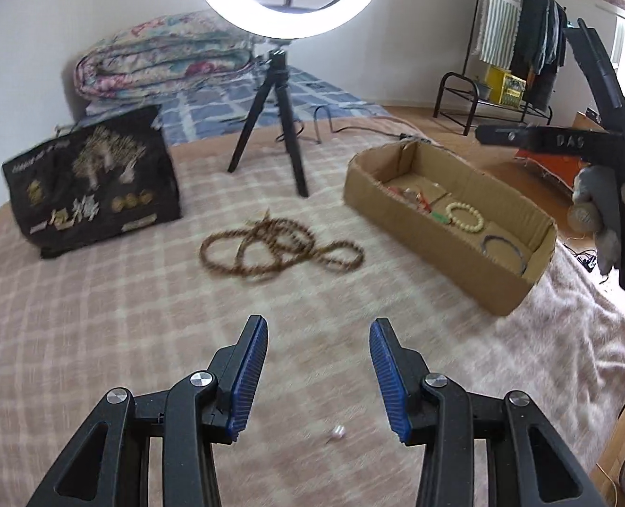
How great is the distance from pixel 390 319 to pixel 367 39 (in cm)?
187.0

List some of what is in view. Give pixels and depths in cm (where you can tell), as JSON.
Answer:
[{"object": "bed", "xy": [80, 331], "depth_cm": 21.4}, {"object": "brown bead necklace", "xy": [278, 248]}]

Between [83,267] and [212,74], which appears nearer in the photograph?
[83,267]

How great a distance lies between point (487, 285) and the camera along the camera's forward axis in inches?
9.90

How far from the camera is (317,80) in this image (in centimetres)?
102.6

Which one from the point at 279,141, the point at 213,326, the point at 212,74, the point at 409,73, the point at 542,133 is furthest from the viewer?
the point at 409,73

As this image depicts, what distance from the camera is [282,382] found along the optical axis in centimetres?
21.1

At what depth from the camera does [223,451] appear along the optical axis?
0.168 metres

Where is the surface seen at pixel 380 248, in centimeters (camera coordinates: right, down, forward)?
(7.7, -0.6, 32.3)

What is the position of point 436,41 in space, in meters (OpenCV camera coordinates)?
(0.901, -1.547, 1.563)

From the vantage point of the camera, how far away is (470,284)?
270 millimetres

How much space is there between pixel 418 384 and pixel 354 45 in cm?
194.1

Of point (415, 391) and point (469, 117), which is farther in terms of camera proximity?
point (469, 117)

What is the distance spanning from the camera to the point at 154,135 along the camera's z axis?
10.69 inches

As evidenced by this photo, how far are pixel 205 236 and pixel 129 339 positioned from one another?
0.487 feet

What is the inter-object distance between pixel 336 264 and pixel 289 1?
0.320 metres

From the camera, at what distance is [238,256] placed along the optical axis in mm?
296

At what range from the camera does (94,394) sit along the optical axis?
0.176 metres
